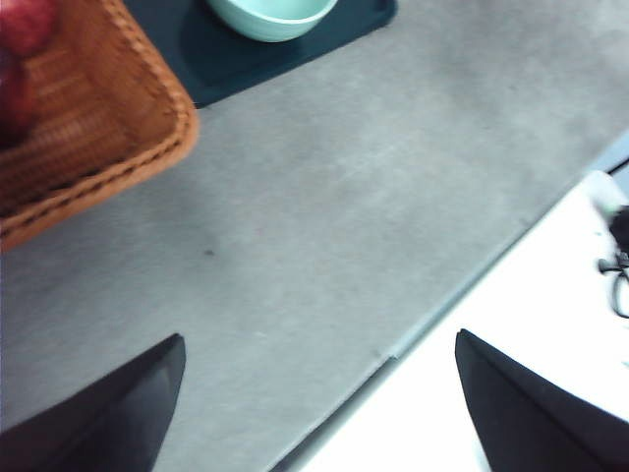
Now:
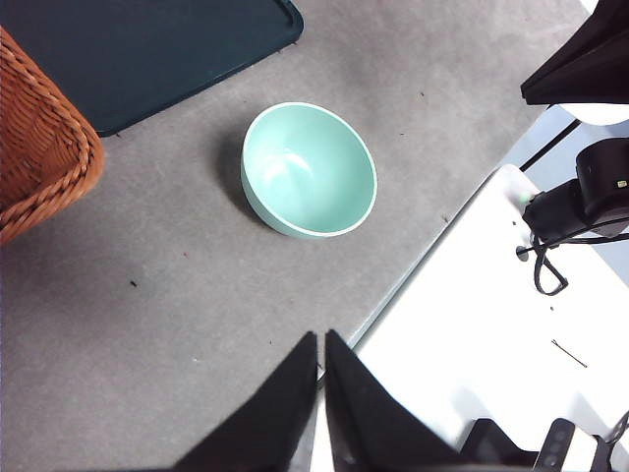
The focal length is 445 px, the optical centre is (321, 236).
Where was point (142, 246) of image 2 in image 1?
[220, 217]
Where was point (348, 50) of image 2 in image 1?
[439, 37]
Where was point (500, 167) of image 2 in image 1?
[589, 173]
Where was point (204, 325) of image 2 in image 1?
[271, 301]
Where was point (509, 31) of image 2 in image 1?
[613, 29]
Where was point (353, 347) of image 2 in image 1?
[413, 342]
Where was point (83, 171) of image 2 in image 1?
[178, 139]
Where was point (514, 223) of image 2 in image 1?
[598, 234]
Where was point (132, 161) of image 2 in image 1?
[218, 135]
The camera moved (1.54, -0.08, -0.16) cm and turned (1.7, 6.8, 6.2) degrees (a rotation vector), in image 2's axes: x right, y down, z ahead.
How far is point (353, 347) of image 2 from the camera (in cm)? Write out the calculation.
Match in image 1: (413, 342)
Lens distortion: small
With the camera's turn undone = (413, 342) rotated by (-1.7, -6.8, -6.2) degrees = (371, 346)
Shift in x = 371 - 353 = 18 px
Pixels from centre = 371 - 321 = 50 px
Depth = (focal length * move right - pixels from centre * move ahead) / shift = (445 * 1.54 - 50 * (-0.16)) / 18 = (685.3 - (-8)) / 18 = 693.3 / 18 = 38.5 cm
